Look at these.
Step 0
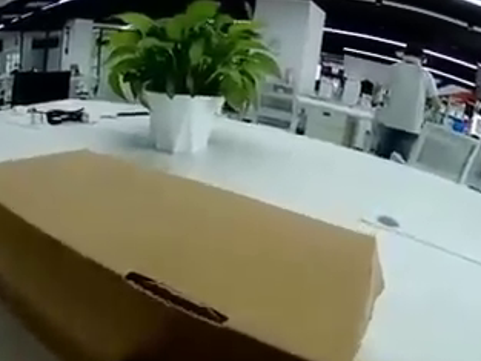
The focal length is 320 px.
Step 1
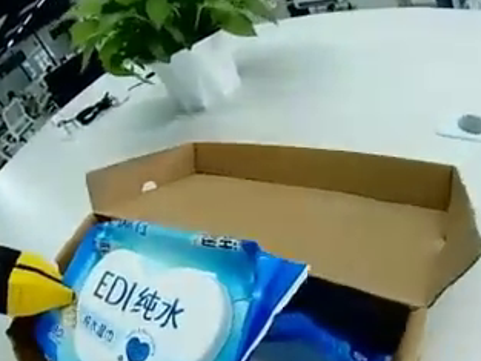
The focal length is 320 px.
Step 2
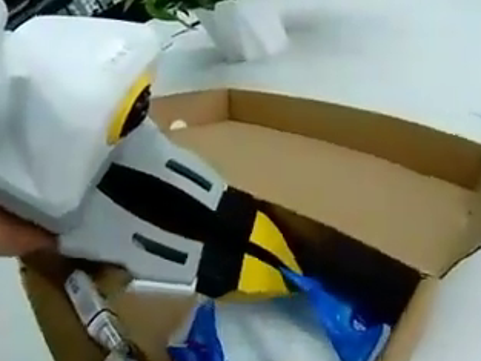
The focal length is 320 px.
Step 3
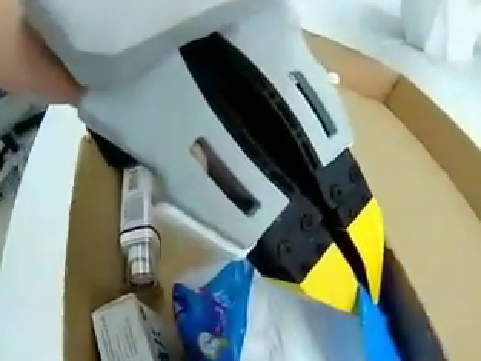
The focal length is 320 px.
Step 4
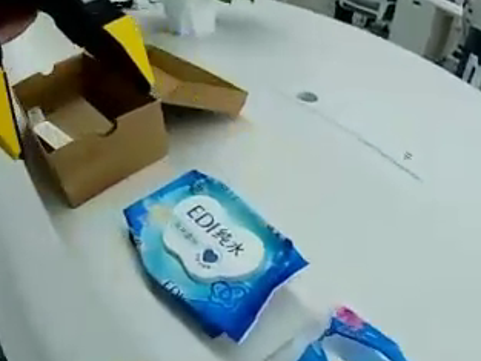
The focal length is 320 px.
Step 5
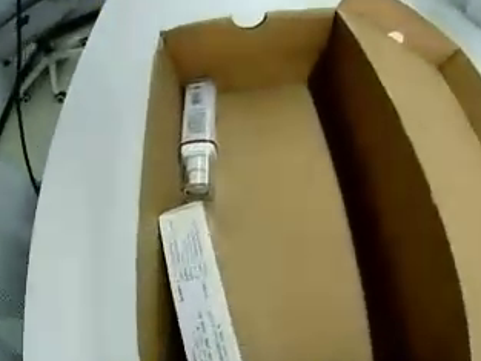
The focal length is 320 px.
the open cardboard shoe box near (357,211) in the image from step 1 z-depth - 24.8cm
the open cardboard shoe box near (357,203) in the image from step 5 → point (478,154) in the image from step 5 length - 12.9cm
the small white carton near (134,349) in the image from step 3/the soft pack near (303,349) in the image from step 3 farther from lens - the small white carton
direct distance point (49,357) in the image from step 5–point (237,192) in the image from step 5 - 21.4cm
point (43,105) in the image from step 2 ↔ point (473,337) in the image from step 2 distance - 25.3cm
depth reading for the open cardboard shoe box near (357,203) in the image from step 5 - 24.1cm
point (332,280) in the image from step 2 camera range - 16.6cm
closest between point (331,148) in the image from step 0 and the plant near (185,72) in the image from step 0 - the plant near (185,72) in the image from step 0
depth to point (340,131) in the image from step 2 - 30.1cm
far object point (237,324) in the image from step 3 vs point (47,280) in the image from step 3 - point (47,280) in the image from step 3
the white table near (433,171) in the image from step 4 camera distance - 45.9cm
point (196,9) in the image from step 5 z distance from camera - 43.7cm
